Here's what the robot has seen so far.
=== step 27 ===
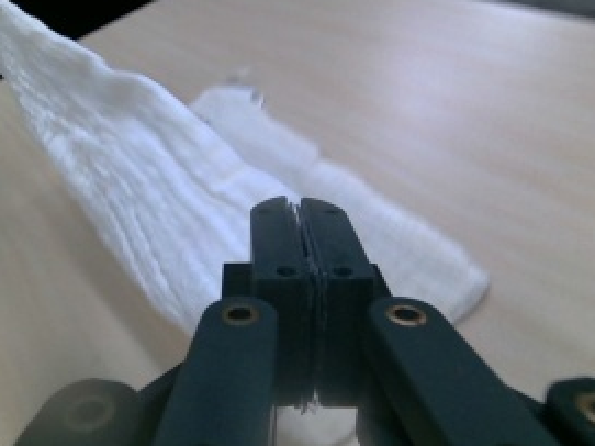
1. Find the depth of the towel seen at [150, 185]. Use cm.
~21.1 centimeters
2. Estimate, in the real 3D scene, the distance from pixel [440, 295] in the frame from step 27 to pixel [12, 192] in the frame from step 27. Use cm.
~33.1 centimeters
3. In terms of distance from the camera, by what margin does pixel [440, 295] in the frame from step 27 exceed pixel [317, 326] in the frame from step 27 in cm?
~17.1 centimeters
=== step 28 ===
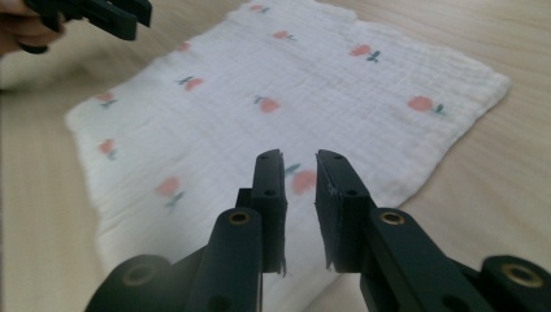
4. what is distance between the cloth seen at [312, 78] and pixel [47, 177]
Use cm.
~23.7 centimeters
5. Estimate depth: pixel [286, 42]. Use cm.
~27.4 centimeters
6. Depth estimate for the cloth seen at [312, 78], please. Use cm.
~23.3 centimeters
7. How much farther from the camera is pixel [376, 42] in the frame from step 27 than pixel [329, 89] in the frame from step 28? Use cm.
21.0 centimeters
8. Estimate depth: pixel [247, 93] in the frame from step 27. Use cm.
~40.2 centimeters
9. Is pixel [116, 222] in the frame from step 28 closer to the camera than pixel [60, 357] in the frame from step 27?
yep
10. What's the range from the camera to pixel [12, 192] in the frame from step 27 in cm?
~36.6 centimeters
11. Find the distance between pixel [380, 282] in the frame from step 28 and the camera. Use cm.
~6.6 centimeters
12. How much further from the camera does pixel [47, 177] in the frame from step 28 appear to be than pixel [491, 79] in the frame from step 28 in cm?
~4.3 centimeters
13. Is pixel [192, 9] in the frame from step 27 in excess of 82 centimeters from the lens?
nope
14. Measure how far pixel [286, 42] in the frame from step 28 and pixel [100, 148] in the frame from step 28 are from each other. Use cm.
~19.5 centimeters
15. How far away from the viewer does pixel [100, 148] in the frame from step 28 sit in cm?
~24.2 centimeters
